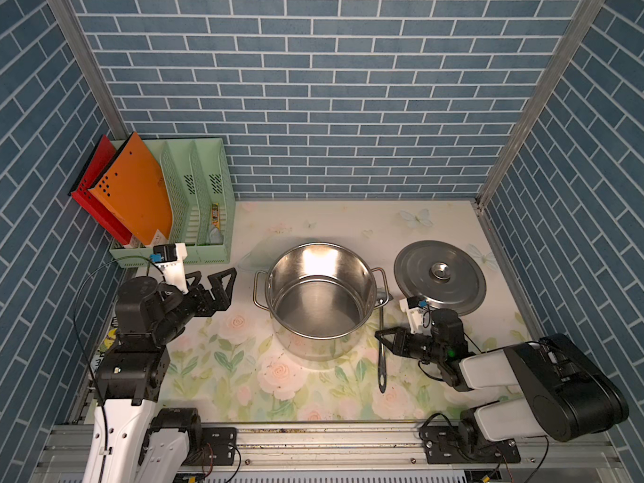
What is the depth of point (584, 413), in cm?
43.5
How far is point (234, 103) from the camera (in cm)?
98.1
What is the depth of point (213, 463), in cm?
72.3
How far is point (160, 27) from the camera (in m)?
0.832
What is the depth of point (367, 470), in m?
0.729
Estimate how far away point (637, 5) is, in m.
0.695
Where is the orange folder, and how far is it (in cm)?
(137, 194), 101.7 cm
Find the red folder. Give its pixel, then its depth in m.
(105, 150), 0.917 m
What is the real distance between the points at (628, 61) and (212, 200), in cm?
112.0
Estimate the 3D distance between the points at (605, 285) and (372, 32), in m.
0.787
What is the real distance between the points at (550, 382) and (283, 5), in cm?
87.6
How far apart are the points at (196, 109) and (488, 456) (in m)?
1.090
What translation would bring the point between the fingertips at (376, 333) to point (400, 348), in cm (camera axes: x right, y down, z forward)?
3.4, 0.2, -10.5
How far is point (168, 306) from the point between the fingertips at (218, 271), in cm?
14.2
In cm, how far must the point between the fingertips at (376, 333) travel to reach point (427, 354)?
14.6
